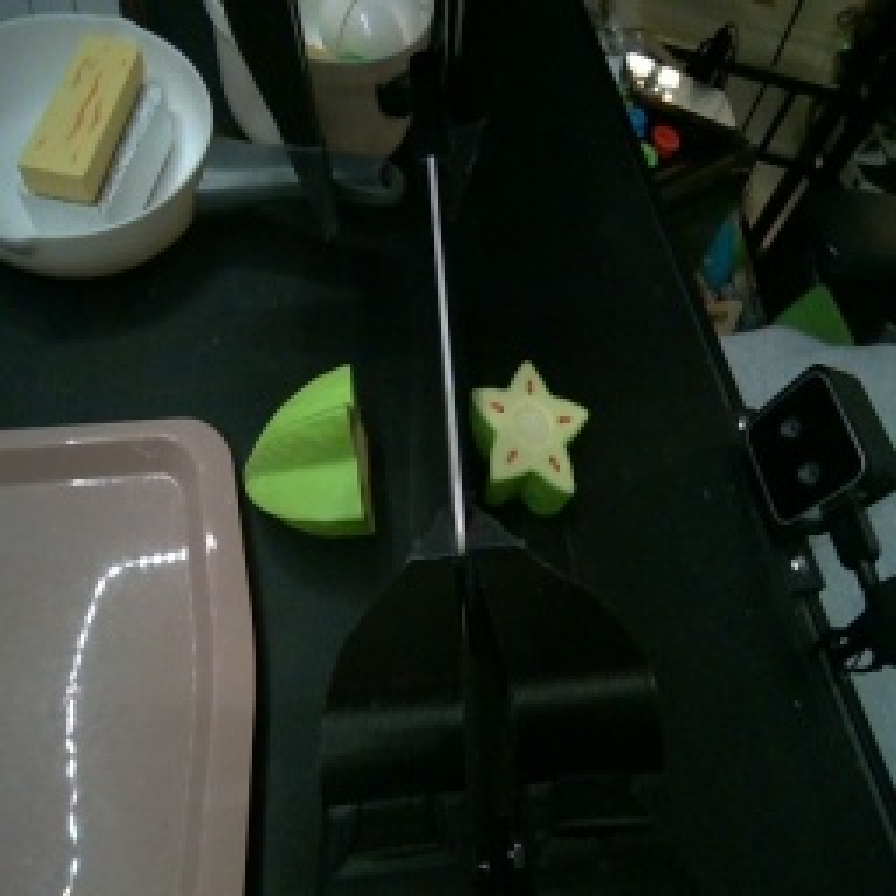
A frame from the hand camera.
Would a person facing the camera see the green chunk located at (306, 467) to the left of the yellow block located at (71, 145)?
A. yes
B. no
A. yes
Sliding the green chunk straight sideways out of the frame, which way is the shorter trip, right or left?
A. right
B. left
B. left
Which side of the frame, right or left, holds the yellow block located at (71, 145)?
A. left
B. right
A. left
